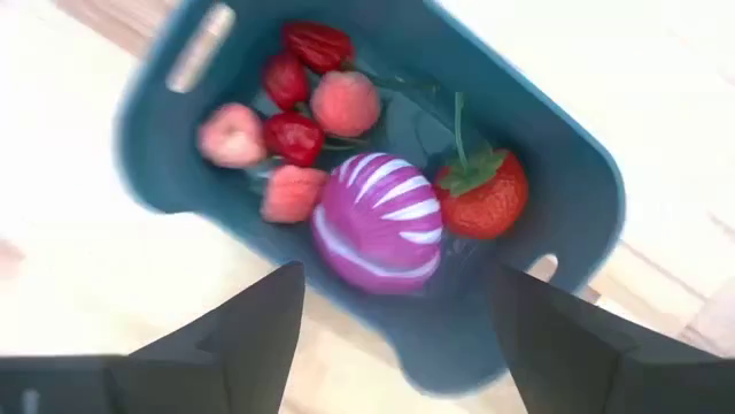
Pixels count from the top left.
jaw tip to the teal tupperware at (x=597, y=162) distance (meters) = 0.072
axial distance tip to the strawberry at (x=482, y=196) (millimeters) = 39
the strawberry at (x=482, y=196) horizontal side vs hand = right
